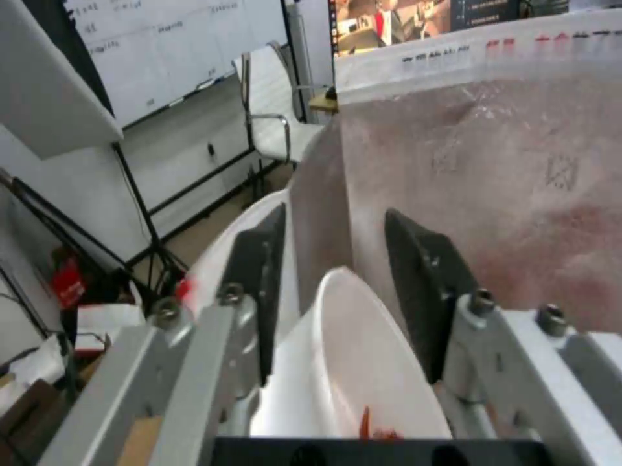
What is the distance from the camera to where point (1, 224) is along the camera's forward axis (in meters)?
1.624

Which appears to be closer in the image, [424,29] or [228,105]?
[424,29]

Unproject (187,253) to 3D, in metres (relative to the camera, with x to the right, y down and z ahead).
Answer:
(-1.011, 0.131, 2.576)

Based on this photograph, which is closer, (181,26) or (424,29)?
(424,29)

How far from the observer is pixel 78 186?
89.12 inches

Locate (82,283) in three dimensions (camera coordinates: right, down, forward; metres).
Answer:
(-1.571, 0.265, 2.142)

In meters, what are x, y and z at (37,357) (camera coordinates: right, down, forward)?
(-0.814, 0.282, 0.923)

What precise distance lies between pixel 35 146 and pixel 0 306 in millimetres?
531

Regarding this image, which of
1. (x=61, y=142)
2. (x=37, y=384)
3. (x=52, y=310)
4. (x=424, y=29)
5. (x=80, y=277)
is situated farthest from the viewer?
(x=80, y=277)

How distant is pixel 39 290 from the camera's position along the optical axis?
1.684 meters

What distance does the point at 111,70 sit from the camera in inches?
83.94

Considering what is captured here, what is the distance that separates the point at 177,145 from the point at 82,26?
87.9 centimetres

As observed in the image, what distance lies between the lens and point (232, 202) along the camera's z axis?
10.034ft

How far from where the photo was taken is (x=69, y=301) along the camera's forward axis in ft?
6.713

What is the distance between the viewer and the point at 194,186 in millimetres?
2680

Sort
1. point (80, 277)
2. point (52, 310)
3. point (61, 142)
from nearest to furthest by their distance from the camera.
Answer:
1. point (61, 142)
2. point (52, 310)
3. point (80, 277)

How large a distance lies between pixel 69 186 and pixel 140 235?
0.558 metres

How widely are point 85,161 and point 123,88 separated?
0.497m

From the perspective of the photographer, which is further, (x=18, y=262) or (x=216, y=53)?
(x=216, y=53)

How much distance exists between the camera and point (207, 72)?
254.7cm

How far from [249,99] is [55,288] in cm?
158.9

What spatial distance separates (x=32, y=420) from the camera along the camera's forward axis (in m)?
0.721

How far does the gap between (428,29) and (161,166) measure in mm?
2272
